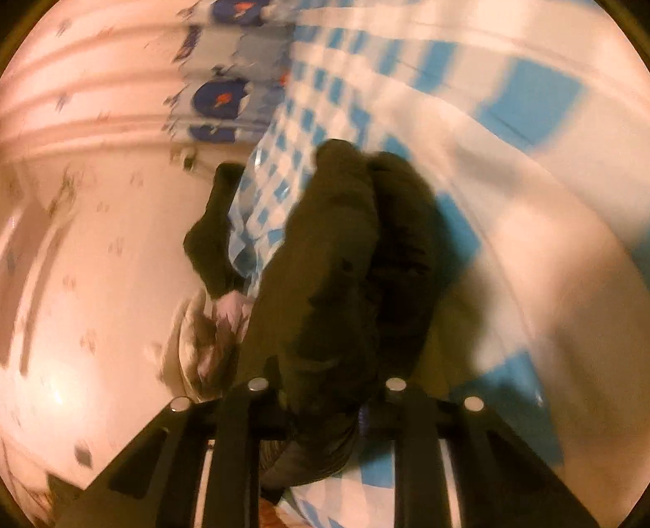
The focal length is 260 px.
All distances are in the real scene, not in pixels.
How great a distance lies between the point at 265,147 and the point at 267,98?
0.257 meters

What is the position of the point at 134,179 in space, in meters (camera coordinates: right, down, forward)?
(-1.095, -0.499, 1.127)

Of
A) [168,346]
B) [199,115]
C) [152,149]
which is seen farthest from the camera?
[152,149]

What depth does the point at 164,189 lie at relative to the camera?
1.214 m

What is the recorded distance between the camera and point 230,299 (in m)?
0.784

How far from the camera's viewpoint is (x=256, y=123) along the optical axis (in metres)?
0.912

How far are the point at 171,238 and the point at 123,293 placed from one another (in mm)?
389

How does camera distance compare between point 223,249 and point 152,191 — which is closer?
point 223,249

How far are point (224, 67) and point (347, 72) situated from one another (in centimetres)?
61.5

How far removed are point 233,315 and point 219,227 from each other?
0.418m

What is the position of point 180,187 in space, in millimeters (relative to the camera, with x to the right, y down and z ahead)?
(-798, -434, 1226)

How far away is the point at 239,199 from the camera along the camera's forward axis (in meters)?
0.859

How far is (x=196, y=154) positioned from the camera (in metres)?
1.114

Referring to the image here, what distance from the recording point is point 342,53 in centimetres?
42.0

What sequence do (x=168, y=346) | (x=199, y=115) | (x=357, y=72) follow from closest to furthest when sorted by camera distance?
1. (x=357, y=72)
2. (x=168, y=346)
3. (x=199, y=115)

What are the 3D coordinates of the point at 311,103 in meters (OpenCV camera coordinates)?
(-0.034, -0.405, 0.559)

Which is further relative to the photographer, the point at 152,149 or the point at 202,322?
the point at 152,149

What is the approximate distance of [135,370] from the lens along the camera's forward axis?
31.07 inches

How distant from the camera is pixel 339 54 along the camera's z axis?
427mm

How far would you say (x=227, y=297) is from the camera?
0.812 m

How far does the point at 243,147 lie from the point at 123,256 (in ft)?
2.697

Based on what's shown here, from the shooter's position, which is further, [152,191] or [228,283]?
[152,191]

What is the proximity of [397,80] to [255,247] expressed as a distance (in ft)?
2.345
